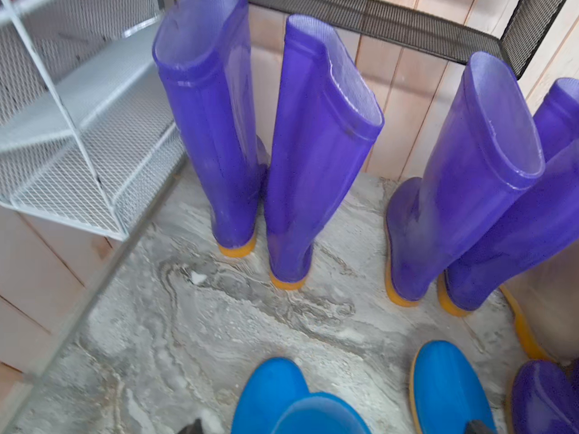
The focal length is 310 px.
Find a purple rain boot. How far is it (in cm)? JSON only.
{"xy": [484, 167], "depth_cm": 24.3}
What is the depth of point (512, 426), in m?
0.367
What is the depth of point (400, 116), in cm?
53.8
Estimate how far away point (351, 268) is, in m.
0.475
